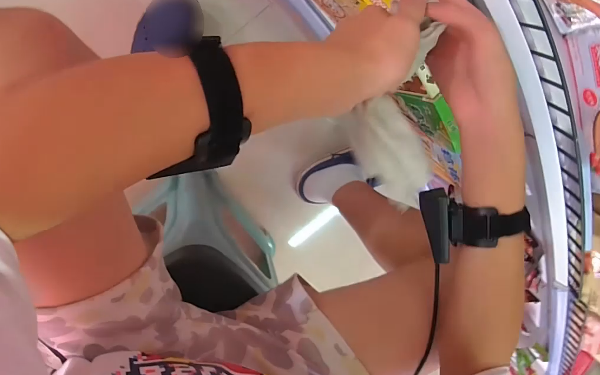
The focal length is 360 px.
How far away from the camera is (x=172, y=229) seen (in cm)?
56.1

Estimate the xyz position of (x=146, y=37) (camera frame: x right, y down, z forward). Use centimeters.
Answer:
(-27.6, -30.1, 61.8)

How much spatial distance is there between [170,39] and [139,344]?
1.843 feet

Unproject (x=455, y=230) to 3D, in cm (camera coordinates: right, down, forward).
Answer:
(15.5, 3.6, 33.1)

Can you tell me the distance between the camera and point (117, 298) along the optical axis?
28.3cm

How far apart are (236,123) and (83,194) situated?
91mm

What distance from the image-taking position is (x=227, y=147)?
0.210m

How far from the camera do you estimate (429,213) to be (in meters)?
0.341

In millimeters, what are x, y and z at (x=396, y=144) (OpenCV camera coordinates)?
(84, -38, 306)

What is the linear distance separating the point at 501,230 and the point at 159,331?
0.364 metres

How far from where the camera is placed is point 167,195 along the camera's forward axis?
660 millimetres

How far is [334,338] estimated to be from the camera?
41.1 cm

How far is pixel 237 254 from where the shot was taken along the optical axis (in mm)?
575

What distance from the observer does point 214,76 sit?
0.179 metres

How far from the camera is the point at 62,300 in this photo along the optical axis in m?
0.227
